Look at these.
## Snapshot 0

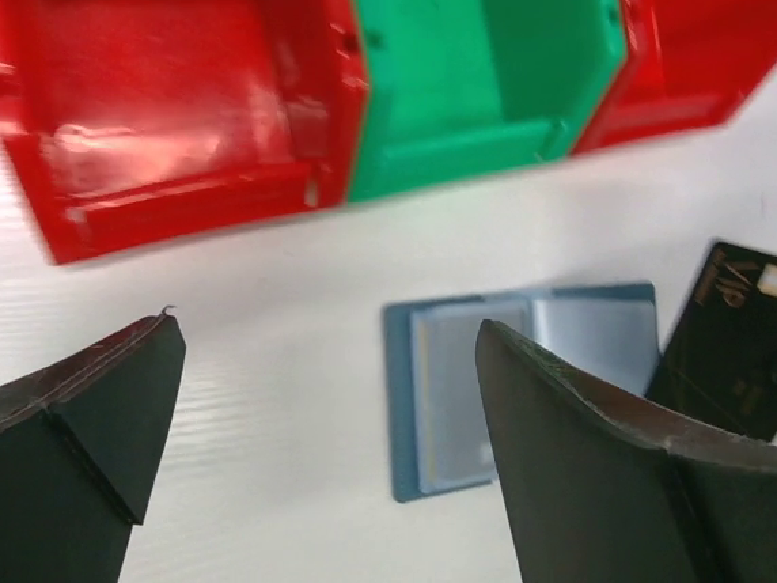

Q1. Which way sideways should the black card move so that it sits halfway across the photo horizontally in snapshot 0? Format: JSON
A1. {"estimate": "left"}

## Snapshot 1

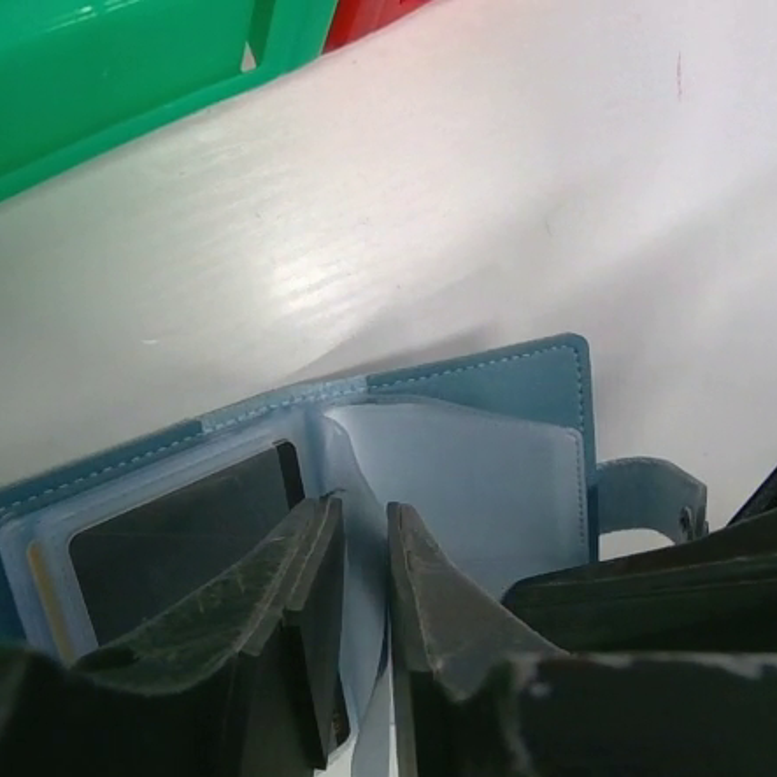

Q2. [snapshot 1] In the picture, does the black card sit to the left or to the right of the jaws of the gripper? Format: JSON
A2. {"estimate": "left"}

